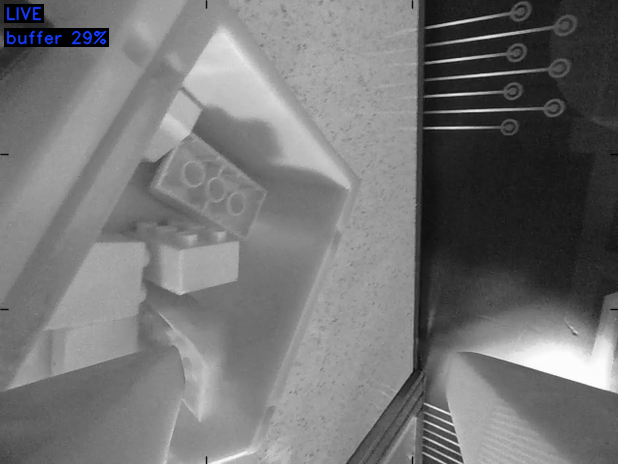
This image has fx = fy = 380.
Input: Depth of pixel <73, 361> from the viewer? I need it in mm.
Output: 156 millimetres
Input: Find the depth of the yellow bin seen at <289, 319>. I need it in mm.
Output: 179 millimetres
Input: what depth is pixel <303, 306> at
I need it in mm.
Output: 179 millimetres
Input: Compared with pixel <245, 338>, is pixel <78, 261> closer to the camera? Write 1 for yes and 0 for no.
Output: 1
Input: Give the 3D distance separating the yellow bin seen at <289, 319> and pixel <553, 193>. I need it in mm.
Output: 355 millimetres
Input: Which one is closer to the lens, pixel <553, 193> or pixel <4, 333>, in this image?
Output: Pixel <4, 333>
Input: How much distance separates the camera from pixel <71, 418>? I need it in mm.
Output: 60 millimetres
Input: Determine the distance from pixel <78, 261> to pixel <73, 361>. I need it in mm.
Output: 88 millimetres
